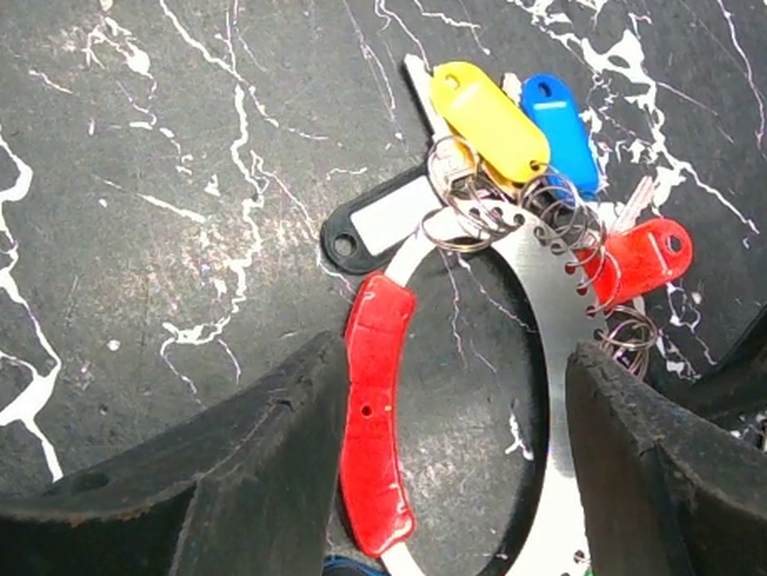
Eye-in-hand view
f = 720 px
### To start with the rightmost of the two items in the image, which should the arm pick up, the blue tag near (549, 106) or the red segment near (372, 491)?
The blue tag

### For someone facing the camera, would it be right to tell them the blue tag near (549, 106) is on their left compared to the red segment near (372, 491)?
Yes

